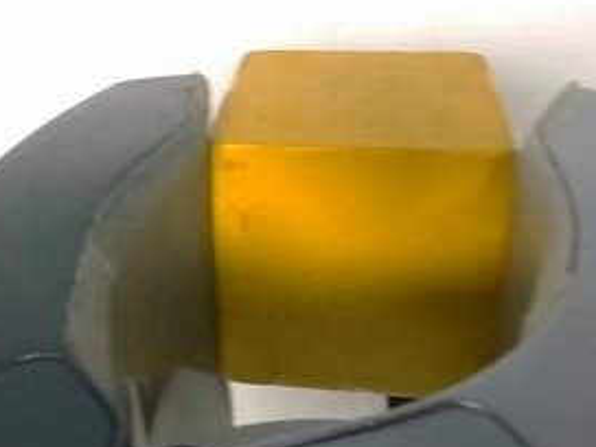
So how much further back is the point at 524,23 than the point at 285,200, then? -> 6.3 inches.
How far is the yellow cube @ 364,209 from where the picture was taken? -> 4.5 inches.
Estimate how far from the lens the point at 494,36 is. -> 10.9 inches.
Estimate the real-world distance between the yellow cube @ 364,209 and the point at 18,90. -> 7.9 inches.
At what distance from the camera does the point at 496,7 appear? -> 10.8 inches.
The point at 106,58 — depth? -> 10.9 inches.
